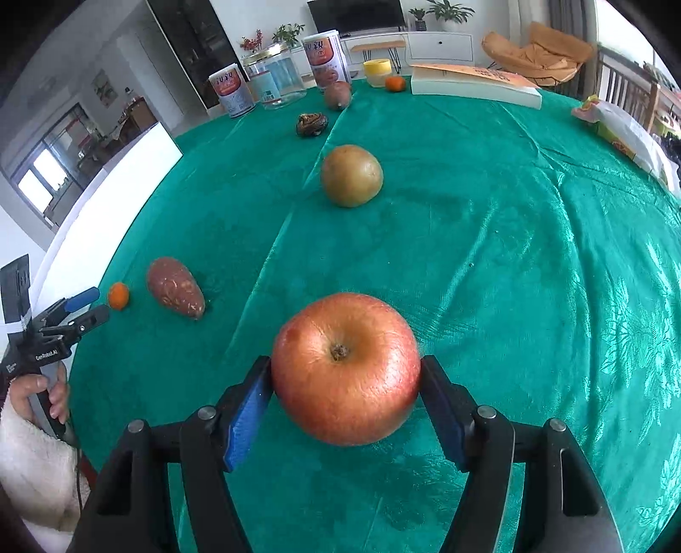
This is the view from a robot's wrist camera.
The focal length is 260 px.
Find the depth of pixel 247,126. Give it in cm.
37.5 centimeters

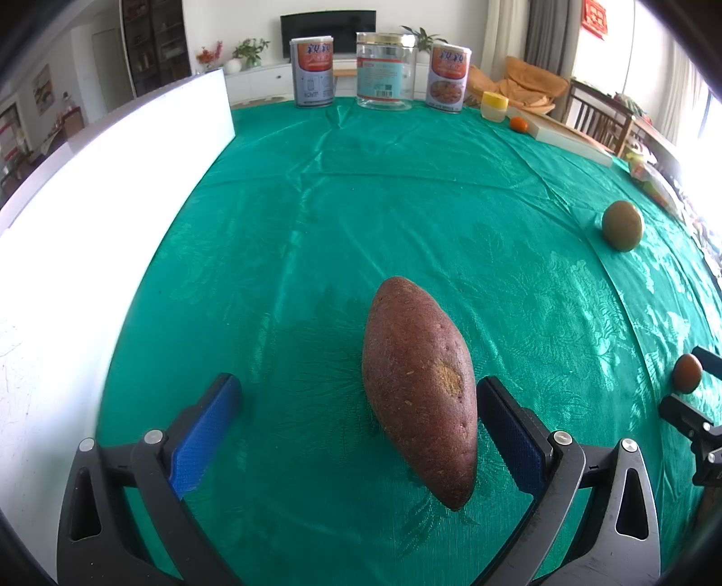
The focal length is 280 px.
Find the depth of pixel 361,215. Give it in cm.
18.1 centimeters

